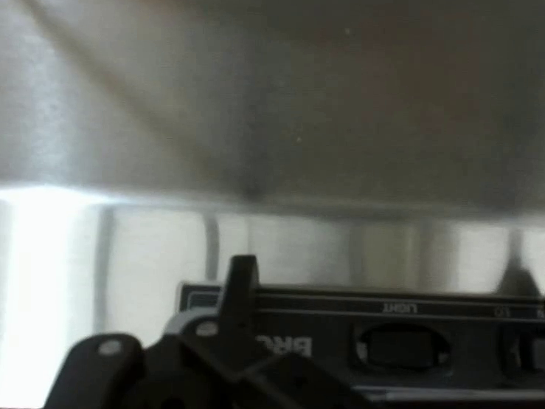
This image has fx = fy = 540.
**How far from the camera would you say the surface at (408, 24) is?
A) 234mm B) 329mm C) 118mm D) 166mm**
C) 118mm

**What depth would a depth sensor at the camera report for the black rocker switch seen at (402, 347)?
A) 701mm B) 1480mm C) 332mm D) 157mm**
D) 157mm

**For my depth test, please say which of the surface at (269, 326) and the surface at (175, 24) is the farther object.
A) the surface at (175, 24) B) the surface at (269, 326)**
B) the surface at (269, 326)

**How far is the surface at (446, 111) from where the picture was taken?
A) 90mm B) 137mm**
B) 137mm

**Is the surface at (23, 262) less than 100mm away from where the picture was taken?
A) Yes B) No**
B) No

